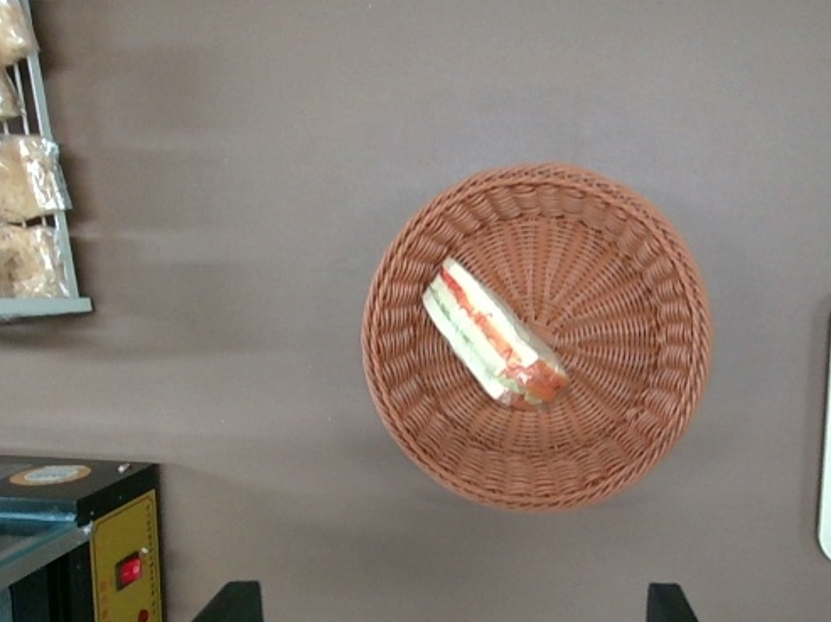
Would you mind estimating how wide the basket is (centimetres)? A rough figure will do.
Around 29 cm.

